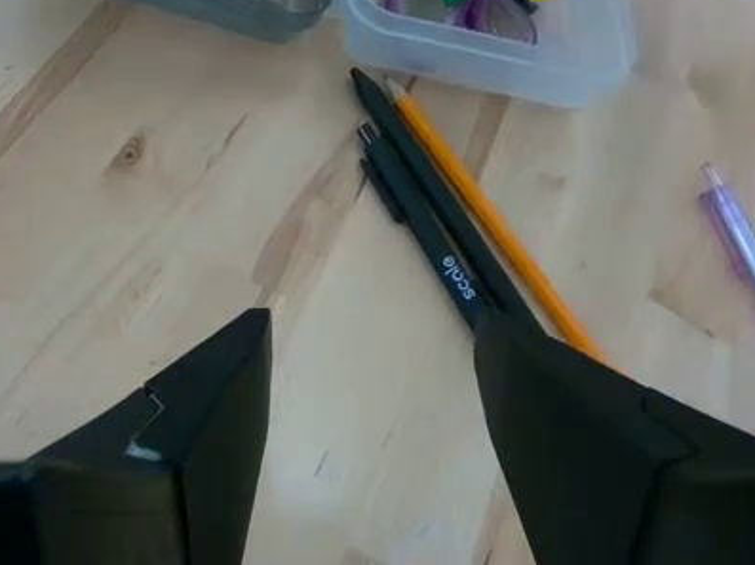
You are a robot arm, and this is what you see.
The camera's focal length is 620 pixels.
The gripper lines up with the black pen seen at column 383, row 166 by moving to the right.
The dark pencil seen at column 501, row 295, compared to the black pen seen at column 383, row 166, appears on the right side in the image.
The sideways direction that takes the gripper away from the orange pencil seen at column 430, row 137 is left.
Vertical direction in the photo, the dark pencil seen at column 501, row 295 to the orange pencil seen at column 430, row 137: up.
The black pen seen at column 383, row 166 is the target; the vertical direction the dark pencil seen at column 501, row 295 needs to travel in the image is up.
